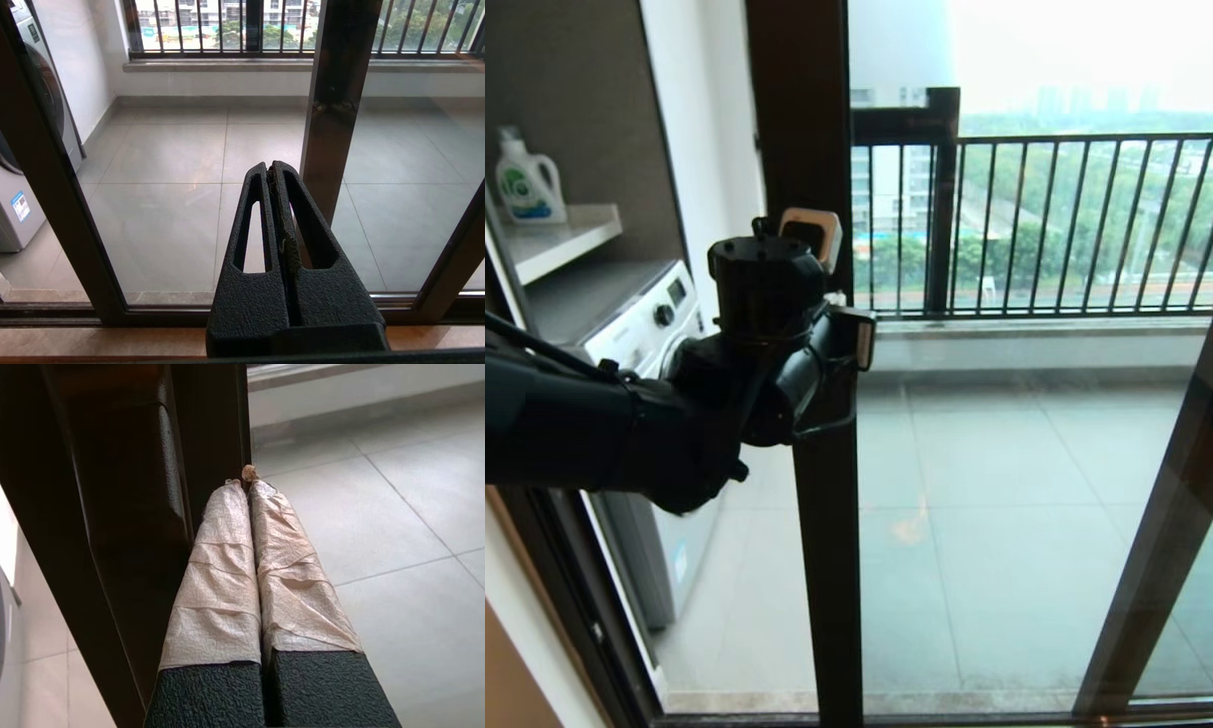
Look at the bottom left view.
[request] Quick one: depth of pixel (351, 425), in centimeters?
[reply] Depth: 220.0 centimeters.
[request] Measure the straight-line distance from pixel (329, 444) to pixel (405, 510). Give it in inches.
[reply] Looks like 19.5 inches.
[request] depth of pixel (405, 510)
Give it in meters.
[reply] It's 1.804 meters away.
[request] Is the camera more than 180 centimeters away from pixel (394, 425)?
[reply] yes
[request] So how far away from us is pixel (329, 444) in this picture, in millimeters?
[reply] That's 2122 millimeters.
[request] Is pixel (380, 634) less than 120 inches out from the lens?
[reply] yes
